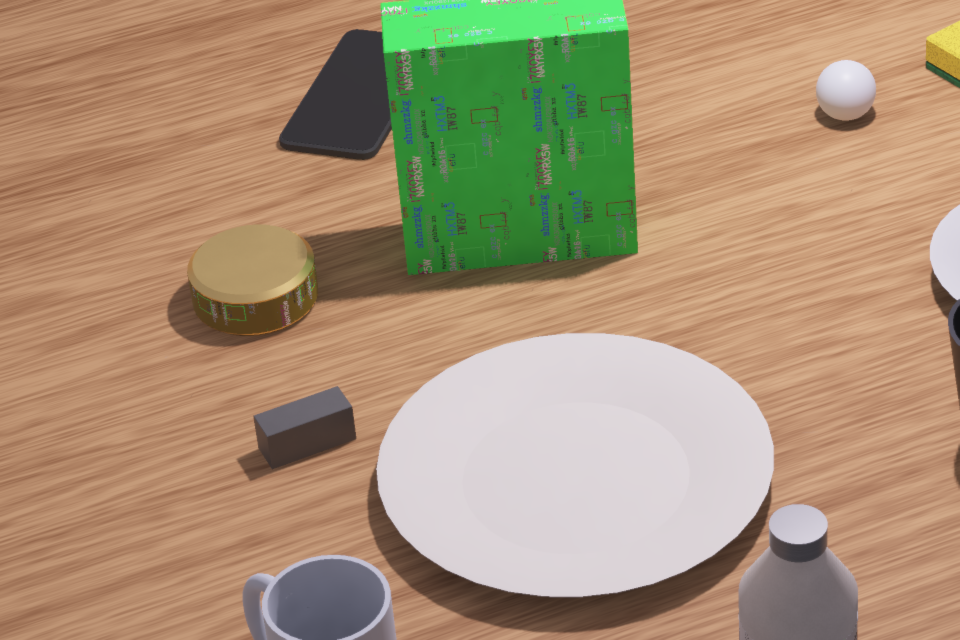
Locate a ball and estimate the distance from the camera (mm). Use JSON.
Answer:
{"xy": [846, 90], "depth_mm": 1945}

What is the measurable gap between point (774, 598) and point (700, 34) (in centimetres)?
74.3

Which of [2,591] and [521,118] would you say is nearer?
[2,591]

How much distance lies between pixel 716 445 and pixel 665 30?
49.0 centimetres

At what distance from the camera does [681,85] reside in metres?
2.02

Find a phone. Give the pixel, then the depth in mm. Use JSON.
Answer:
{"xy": [344, 102], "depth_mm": 2024}

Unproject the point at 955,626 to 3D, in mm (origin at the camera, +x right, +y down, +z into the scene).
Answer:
(271, 175, 1573)

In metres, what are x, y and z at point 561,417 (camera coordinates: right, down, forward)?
(0.051, 0.061, 1.735)

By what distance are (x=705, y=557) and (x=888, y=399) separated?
0.20 m

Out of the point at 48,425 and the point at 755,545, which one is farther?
the point at 48,425

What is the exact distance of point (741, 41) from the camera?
81.32 inches

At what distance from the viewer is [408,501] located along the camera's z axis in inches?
65.61

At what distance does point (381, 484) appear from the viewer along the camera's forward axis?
1675 mm

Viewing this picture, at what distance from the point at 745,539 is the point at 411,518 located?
0.20 m

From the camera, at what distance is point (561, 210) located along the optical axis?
184.2 cm

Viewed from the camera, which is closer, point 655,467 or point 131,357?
point 655,467

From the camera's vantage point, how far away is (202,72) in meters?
2.08

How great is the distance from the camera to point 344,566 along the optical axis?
1.51 metres

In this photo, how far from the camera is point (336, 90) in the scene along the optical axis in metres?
2.04
